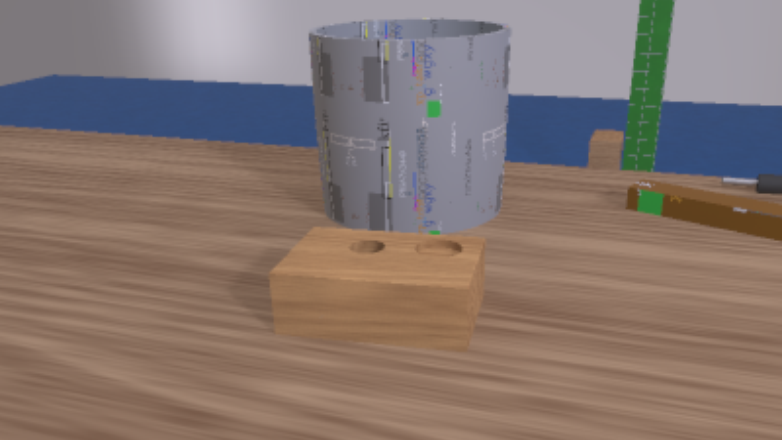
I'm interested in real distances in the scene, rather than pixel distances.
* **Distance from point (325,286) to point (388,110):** 106 mm
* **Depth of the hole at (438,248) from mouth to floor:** 3 mm
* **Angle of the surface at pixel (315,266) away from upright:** 88°
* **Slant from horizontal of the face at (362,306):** 90°
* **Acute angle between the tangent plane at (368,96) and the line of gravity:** 0°
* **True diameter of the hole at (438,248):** 17 mm
